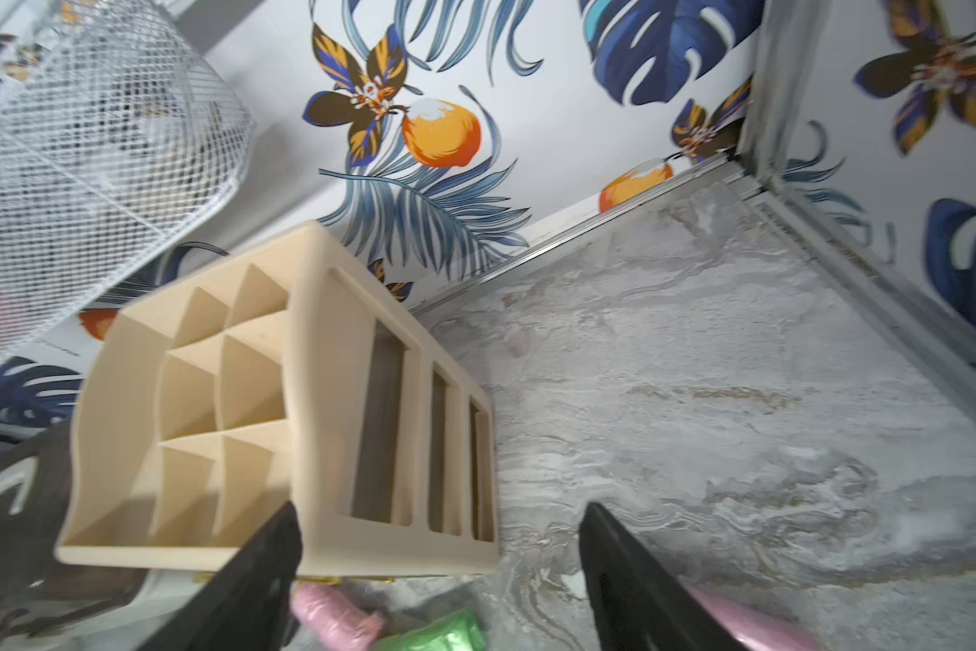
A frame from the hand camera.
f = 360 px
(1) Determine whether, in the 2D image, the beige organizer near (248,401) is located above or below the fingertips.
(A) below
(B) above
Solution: (B) above
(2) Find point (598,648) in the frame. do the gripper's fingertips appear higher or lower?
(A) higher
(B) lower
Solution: (A) higher
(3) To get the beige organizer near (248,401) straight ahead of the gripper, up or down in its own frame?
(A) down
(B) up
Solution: (A) down
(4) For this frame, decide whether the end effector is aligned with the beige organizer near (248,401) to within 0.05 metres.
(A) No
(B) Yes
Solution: (A) No
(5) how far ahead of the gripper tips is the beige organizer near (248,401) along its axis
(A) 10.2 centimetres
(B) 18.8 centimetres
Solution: (A) 10.2 centimetres
